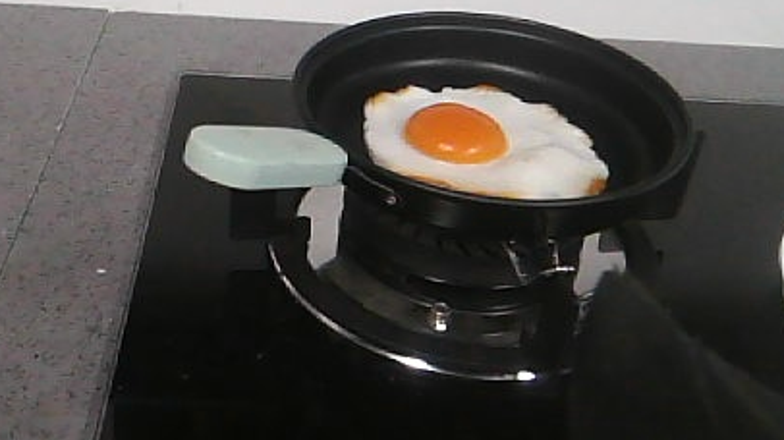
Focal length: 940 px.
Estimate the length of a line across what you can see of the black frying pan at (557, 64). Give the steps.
True span ~ 16.2 cm
Opposite edges: (294, 86), (689, 168)
Span in the image = sqrt((689 - 294)**2 + (168 - 86)**2) = 403 px
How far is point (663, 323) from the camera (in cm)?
9.1
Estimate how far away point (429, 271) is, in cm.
39.4
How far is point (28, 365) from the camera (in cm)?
37.7
